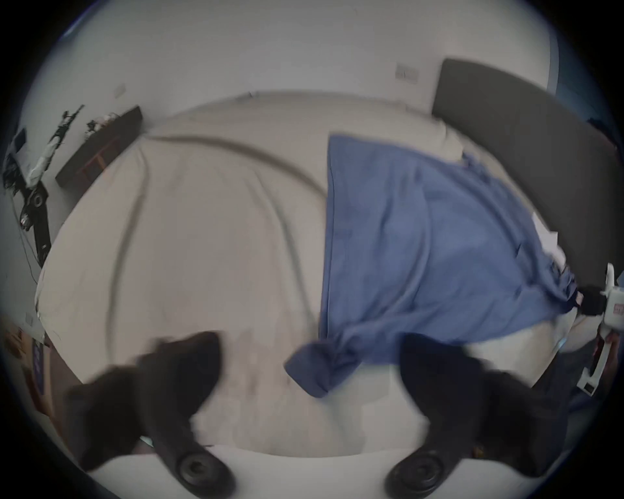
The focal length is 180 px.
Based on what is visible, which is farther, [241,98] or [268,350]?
[241,98]

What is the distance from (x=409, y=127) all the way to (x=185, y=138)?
0.838m

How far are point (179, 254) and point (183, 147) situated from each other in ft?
1.459

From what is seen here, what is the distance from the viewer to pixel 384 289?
18.9 cm

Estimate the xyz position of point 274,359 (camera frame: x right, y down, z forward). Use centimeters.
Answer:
(-3.6, 10.3, 15.2)

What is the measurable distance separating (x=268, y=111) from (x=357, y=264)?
2.387 ft

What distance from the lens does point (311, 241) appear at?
0.222 metres

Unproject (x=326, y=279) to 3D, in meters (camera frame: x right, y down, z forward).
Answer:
(0.016, 0.031, 0.196)

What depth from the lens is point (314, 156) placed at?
0.346 m

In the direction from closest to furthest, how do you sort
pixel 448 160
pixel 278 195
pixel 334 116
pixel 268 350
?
pixel 268 350, pixel 278 195, pixel 448 160, pixel 334 116

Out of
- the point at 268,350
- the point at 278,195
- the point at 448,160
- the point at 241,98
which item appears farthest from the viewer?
the point at 241,98

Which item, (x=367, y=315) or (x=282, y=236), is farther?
(x=282, y=236)

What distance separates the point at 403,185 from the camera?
0.301m

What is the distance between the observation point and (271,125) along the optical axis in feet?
1.540

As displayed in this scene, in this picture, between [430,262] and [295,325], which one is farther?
[430,262]

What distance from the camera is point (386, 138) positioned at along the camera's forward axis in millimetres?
442

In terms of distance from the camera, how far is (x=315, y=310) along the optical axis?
179mm

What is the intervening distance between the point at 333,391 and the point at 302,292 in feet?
0.350

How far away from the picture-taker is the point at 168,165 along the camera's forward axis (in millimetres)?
354

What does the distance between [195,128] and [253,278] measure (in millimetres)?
741

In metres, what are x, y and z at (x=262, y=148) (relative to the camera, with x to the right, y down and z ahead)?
(-0.113, -0.230, 0.367)

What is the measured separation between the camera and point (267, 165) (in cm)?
32.0

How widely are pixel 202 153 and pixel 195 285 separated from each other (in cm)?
36.7
